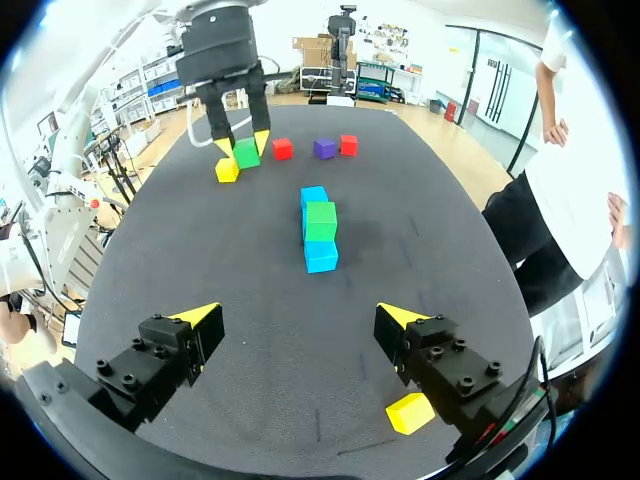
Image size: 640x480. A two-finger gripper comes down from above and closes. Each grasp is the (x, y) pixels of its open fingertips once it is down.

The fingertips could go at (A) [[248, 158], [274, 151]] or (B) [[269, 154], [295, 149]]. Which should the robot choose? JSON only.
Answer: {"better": "B", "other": "finger_hits_object"}

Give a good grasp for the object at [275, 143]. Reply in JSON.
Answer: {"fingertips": [[268, 154], [296, 149]]}

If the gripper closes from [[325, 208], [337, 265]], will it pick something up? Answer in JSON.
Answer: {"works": true}

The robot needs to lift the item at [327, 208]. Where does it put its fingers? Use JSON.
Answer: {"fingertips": [[295, 240], [343, 237]]}

